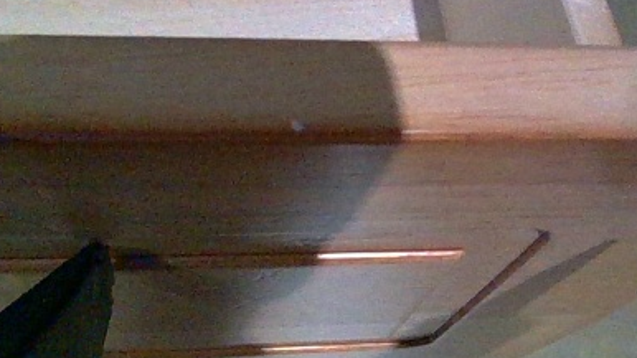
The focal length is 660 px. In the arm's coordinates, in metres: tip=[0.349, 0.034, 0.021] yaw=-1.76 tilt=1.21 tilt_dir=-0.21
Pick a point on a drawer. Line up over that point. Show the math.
Drawer: at (289, 197)
Where the gripper would land: (372, 269)
Offset right in the image ~ -0.014 m
Offset up in the image ~ 0.001 m
Image right, in the arm's axes = (cos(yaw), sin(yaw)) = (cos(-1.76), sin(-1.76)) = (-0.188, -0.982)
Image up, in the arm's axes = (-sin(yaw), cos(yaw)) = (0.982, -0.188)
Move = offset right * image right + offset up * image up = -0.014 * (-0.188, -0.982) + 0.001 * (0.982, -0.188) = (0.004, 0.014) m
Goal = tip + move = (0.349, 0.034) + (0.004, 0.014) = (0.353, 0.048) m
Distance to move = sqrt(0.004**2 + 0.014**2) = 0.015 m
Lined up before the move (within 0.02 m)? 0.015 < 0.02, so yes
